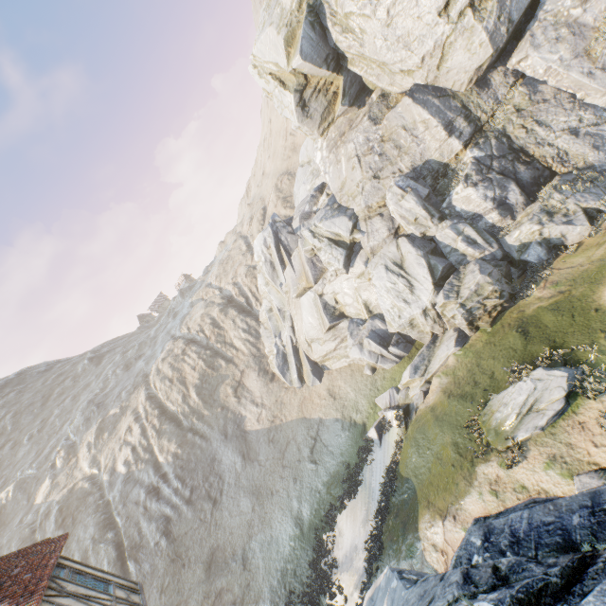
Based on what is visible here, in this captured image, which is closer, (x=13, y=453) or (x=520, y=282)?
(x=520, y=282)

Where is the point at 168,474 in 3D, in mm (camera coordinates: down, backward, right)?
(17521, -30891, -13756)

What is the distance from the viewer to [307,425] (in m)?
24.8

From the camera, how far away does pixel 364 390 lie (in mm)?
22141

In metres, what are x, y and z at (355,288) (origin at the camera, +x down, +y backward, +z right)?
(-1.16, -23.88, 4.14)

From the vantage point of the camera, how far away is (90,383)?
225ft

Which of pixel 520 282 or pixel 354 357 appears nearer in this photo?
pixel 520 282

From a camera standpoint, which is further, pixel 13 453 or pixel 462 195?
pixel 13 453

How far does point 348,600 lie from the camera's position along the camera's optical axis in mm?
14727

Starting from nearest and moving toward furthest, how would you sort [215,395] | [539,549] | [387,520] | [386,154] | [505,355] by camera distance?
1. [539,549]
2. [505,355]
3. [387,520]
4. [386,154]
5. [215,395]

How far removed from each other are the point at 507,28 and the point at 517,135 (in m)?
4.98

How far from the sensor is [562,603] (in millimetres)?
3021

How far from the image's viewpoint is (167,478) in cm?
3055

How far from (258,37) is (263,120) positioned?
173ft

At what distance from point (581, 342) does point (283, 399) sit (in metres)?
22.6

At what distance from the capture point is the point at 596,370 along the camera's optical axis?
998 cm

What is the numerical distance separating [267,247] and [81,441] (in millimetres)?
44116

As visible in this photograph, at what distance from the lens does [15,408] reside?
250 feet

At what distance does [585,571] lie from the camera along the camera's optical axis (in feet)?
10.2

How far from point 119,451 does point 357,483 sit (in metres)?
34.0

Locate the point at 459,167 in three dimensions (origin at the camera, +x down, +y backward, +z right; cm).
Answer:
(-792, -1766, 913)

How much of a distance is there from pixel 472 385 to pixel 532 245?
24.6ft

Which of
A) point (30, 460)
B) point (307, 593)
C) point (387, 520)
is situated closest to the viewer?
point (387, 520)
